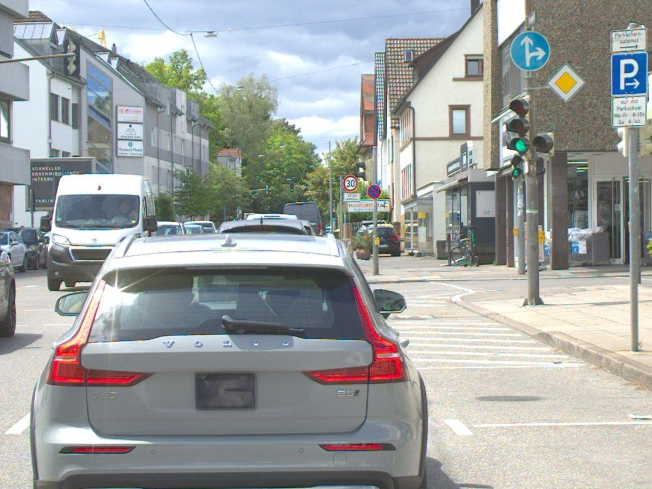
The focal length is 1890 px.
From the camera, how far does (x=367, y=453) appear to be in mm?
8066

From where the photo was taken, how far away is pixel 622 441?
13.2 meters

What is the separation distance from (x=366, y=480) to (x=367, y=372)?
45 centimetres

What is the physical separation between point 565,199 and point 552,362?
98.9ft

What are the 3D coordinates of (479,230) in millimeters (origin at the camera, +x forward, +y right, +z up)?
(67015, 5421, 508)

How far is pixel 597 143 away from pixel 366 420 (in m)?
38.4

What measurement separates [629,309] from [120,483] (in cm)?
1953

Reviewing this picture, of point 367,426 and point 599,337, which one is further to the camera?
point 599,337

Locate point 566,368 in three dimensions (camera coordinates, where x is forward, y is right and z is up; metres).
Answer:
(19.12, 2.42, -1.24)

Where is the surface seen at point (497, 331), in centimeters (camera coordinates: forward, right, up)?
(2447, 220, -112)

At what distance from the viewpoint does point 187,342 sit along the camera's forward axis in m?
8.51

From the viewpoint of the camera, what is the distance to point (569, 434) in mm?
13680

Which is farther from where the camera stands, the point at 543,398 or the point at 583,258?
the point at 583,258

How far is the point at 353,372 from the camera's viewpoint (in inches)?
316

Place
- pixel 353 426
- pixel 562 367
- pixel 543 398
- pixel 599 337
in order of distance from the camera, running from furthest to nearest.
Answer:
1. pixel 599 337
2. pixel 562 367
3. pixel 543 398
4. pixel 353 426

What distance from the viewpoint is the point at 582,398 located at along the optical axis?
16285 millimetres

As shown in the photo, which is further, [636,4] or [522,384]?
[636,4]

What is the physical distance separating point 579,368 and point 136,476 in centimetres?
1166

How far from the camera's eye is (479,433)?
13736 millimetres

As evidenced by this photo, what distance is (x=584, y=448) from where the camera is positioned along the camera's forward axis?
1286cm

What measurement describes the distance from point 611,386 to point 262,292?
26.7ft

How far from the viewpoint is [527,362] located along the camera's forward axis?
20.1m

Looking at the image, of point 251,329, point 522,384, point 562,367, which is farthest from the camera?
point 562,367
